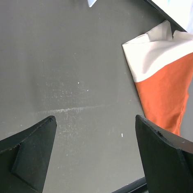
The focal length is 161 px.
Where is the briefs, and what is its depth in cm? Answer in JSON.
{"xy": [165, 94], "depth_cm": 36.1}
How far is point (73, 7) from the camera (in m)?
0.236
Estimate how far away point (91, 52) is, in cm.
26.1
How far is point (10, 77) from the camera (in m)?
0.203
